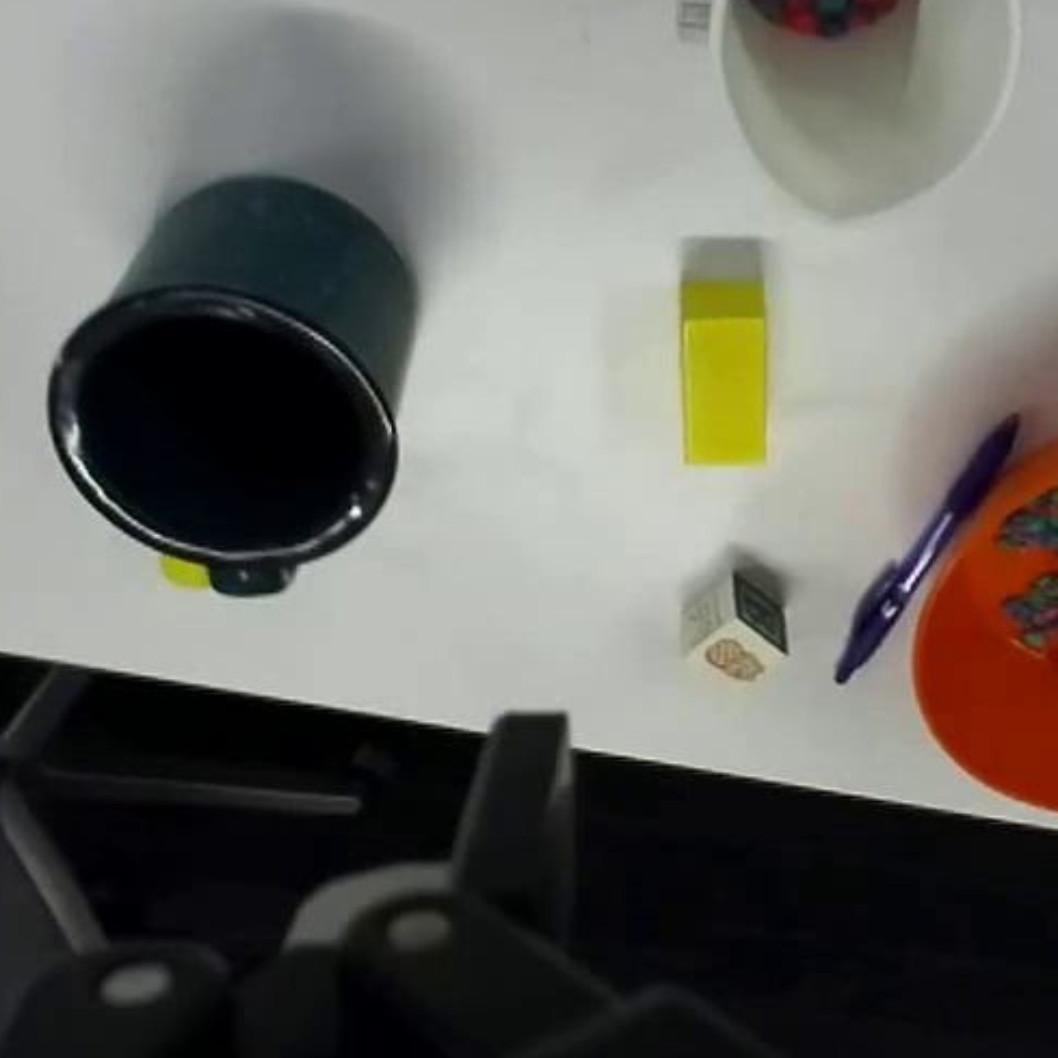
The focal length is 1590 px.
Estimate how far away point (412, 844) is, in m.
1.728
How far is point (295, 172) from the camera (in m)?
0.527
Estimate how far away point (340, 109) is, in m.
0.514
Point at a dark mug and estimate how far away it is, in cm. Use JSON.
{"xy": [316, 267], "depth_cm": 48.5}
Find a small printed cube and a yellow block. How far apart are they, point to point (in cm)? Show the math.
Small printed cube: at (738, 622), depth ≈ 60.8 cm
Yellow block: at (721, 377), depth ≈ 54.6 cm
Gap in the image plane ≈ 8.7 cm
Depth gap = 60.8 - 54.6 = 6.2 cm
Total distance = √(gap in the image plane² + depth gap²) = √(8.7² + 6.2²) = 10.7 cm
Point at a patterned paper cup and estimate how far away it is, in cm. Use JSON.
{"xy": [875, 141], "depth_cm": 45.1}
